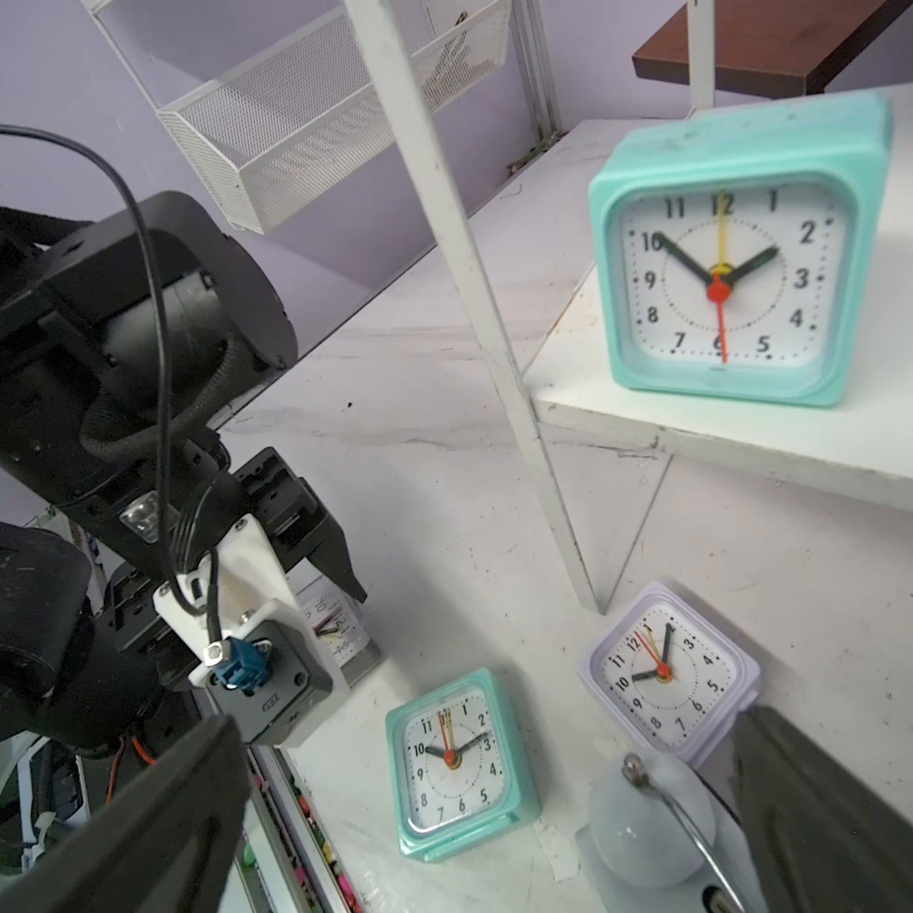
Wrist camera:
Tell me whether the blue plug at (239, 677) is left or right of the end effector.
left
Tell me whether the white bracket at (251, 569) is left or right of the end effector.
left
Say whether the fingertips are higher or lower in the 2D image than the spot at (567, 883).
Higher
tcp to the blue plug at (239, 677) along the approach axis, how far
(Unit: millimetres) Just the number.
72
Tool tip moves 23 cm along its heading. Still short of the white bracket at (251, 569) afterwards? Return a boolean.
False
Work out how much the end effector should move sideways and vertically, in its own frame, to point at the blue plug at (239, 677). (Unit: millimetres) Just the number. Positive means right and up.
-93, -70
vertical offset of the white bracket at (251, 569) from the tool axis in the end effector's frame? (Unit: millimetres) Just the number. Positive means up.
-59
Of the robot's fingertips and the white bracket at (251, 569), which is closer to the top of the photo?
The white bracket at (251, 569)
